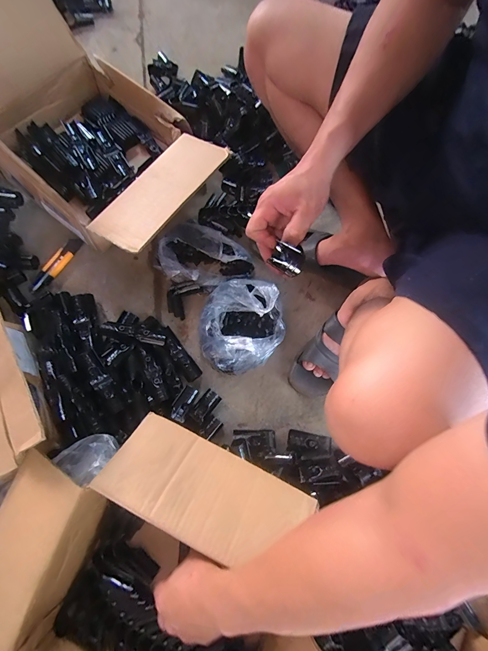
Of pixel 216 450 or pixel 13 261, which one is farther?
pixel 13 261

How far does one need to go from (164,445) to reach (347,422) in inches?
12.57

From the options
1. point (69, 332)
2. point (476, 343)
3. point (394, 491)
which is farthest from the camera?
point (69, 332)

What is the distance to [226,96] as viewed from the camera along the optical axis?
75.3cm

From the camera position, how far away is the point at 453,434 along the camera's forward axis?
0.696 feet

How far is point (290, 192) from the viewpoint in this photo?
38.6cm

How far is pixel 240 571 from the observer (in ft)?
1.066

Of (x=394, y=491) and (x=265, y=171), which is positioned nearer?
(x=394, y=491)

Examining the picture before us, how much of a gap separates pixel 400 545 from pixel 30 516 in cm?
47.4

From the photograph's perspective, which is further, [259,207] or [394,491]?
[259,207]

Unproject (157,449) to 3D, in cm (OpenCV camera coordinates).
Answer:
(-13.4, 19.1, 46.9)

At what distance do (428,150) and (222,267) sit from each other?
432mm

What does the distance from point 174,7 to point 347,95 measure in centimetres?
102.5

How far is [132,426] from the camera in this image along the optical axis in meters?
0.596

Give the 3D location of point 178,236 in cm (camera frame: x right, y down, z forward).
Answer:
(-15.1, -20.3, 69.9)

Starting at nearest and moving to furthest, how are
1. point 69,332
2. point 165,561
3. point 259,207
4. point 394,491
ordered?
1. point 394,491
2. point 259,207
3. point 165,561
4. point 69,332

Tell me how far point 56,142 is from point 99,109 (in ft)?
0.547

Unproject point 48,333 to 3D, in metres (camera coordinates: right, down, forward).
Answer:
(-0.412, 0.017, 0.640)

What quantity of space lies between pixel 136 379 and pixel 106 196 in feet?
1.365

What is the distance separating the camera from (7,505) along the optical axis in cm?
45.5

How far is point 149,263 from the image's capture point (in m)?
0.702

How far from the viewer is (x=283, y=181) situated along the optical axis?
0.391 m

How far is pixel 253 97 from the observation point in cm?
71.3
